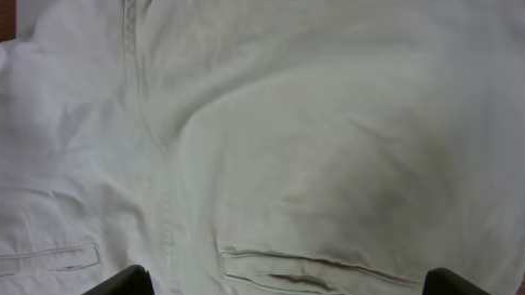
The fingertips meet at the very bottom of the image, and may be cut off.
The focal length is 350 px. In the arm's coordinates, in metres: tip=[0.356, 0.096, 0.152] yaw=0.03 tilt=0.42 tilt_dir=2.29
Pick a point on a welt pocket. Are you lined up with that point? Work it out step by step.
Welt pocket: pixel (287, 273)
Going straight down, the gripper lands at: (349, 183)
Gap right in the image ≈ -0.045 m
Gap up in the image ≈ -0.074 m
Image right, in the arm's axes = (cos(yaw), sin(yaw)) = (cos(0.03), sin(0.03)) = (1.000, 0.030)
Image up, in the arm's axes = (-sin(yaw), cos(yaw)) = (-0.030, 1.000)
Move = gap right × image right + gap up × image up = -0.045 × (1.000, 0.030) + (-0.074) × (-0.030, 1.000) = (-0.043, -0.075) m
Goal = tip + move = (0.356, 0.096) + (-0.043, -0.075) = (0.313, 0.021) m
Distance to move = √((-0.043)² + (-0.075)²) = 0.086 m
Lined up (within 0.02 m)? 0.086 ≥ 0.02, so no
